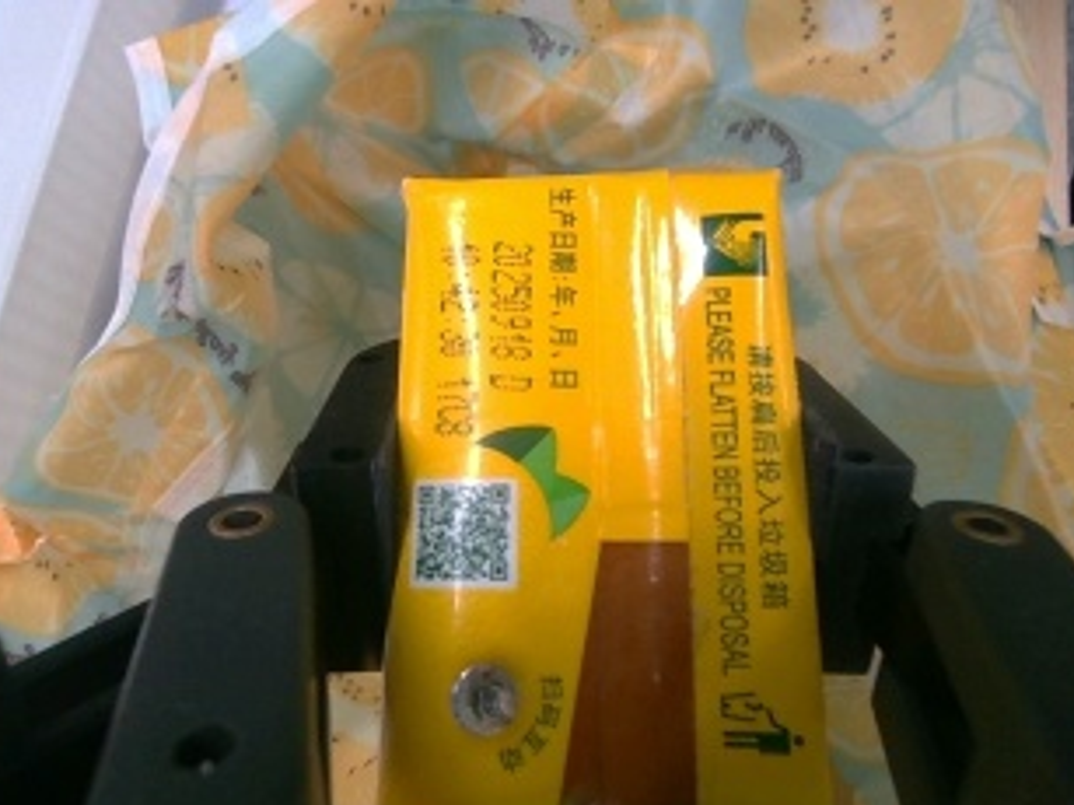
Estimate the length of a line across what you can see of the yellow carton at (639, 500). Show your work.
True size ≈ 4.5 cm
Edges: (407, 500), (802, 500)
Size in the image = 802 - 407 = 395 px
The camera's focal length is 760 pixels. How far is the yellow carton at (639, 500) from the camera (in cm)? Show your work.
Depth = focal length · true size / size in the image = 760 · 4.5 / 395 = 8.7 cm
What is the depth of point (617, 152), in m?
0.183
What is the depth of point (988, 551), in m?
0.070
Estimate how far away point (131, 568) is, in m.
0.179
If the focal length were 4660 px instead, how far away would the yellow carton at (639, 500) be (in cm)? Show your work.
Depth = focal length · true size / size in the image = 4660 · 4.5 / 395 = 53.1 cm
